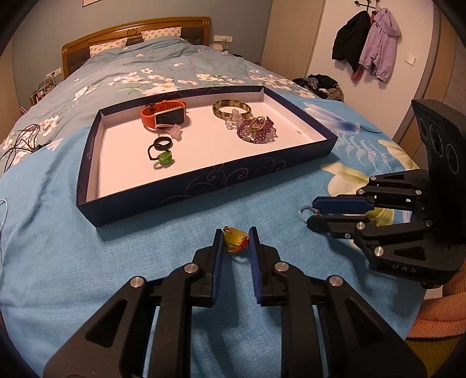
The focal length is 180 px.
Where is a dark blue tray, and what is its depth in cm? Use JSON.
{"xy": [204, 186], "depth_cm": 15.1}
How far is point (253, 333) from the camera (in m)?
0.088
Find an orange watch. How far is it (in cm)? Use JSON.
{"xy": [164, 116], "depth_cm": 20.4}
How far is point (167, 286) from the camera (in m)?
0.065
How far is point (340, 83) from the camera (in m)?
1.312
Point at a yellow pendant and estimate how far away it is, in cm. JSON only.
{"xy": [236, 243], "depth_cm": 12.1}
